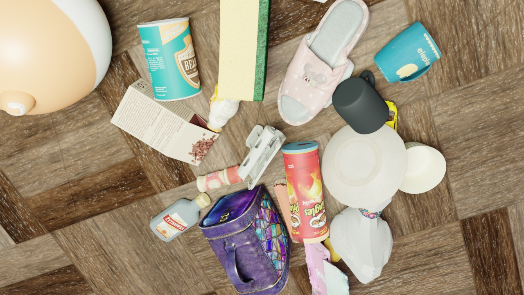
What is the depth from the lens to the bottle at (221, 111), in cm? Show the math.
Edges: (237, 100), (212, 131)
Actual size across the view ~ 8.4 cm
Size in pixels = sqrt((237 - 212)**2 + (131 - 100)**2) = 40 px
Focal length ~ 380 px
Depth = focal length * actual size / size in pixels = 380 * 8.4 / 40 = 79.8 cm
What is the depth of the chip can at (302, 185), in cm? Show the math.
Edges: (299, 141), (312, 243)
Actual size across the view ~ 22.9 cm
Size in pixels = sqrt((312 - 299)**2 + (243 - 141)**2) = 103 px
Depth = focal length * actual size / size in pixels = 380 * 22.9 / 103 = 84.5 cm
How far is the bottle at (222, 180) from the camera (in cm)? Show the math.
Edges: (196, 184), (237, 173)
Actual size across the view ~ 10.0 cm
Size in pixels = sqrt((237 - 196)**2 + (184 - 173)**2) = 42 px
Depth = focal length * actual size / size in pixels = 380 * 10.0 / 42 = 90.5 cm
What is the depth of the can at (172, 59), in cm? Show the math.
Edges: (163, 19), (177, 100)
Actual size across the view ~ 16.2 cm
Size in pixels = sqrt((177 - 163)**2 + (100 - 19)**2) = 82 px
Depth = focal length * actual size / size in pixels = 380 * 16.2 / 82 = 75.1 cm
